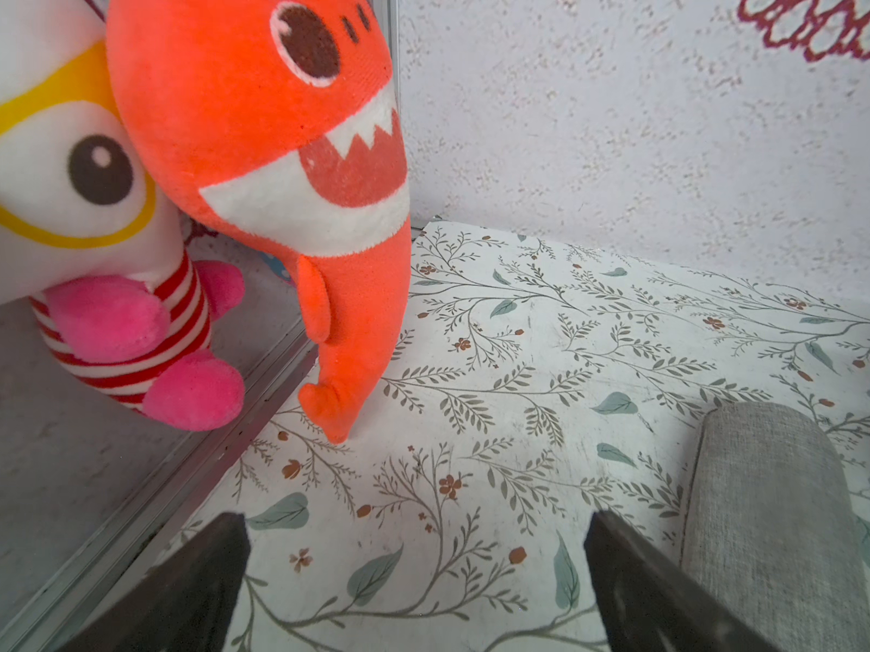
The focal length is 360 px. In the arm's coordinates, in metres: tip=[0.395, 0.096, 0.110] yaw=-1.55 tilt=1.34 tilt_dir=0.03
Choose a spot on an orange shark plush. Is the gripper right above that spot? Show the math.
Orange shark plush: at (267, 142)
Going straight down, the gripper lands at: (428, 634)
Gap right in the picture ≈ -0.049 m
Gap up in the picture ≈ 0.084 m
Picture right, in the arm's axes = (cos(yaw), sin(yaw)) = (cos(-1.55), sin(-1.55)) = (0.021, -1.000)
Picture up, in the arm's axes = (-sin(yaw), cos(yaw)) = (1.000, 0.021)
Move = gap right × picture right + gap up × picture up = -0.049 × (0.021, -1.000) + 0.084 × (1.000, 0.021) = (0.083, 0.051) m
New position = tip + move = (0.395, 0.096) + (0.083, 0.051) = (0.478, 0.147) m
Length of the move = √(0.083² + 0.051²) = 0.097 m
Lined up (within 0.02 m)? 0.097 ≥ 0.02, so no
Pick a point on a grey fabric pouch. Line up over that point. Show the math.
Grey fabric pouch: at (770, 509)
Going straight down, the gripper lands at: (428, 634)
Gap right in the picture ≈ 0.159 m
Gap up in the picture ≈ 0.037 m
Picture right, in the arm's axes = (cos(yaw), sin(yaw)) = (cos(-1.55), sin(-1.55)) = (0.021, -1.000)
Picture up, in the arm's axes = (-sin(yaw), cos(yaw)) = (1.000, 0.021)
Move = gap right × picture right + gap up × picture up = 0.159 × (0.021, -1.000) + 0.037 × (1.000, 0.021) = (0.040, -0.158) m
New position = tip + move = (0.395, 0.096) + (0.040, -0.158) = (0.435, -0.062) m
Length of the move = √(0.040² + (-0.158)²) = 0.163 m
Lined up before moving (within 0.02 m)? 0.163 ≥ 0.02, so no
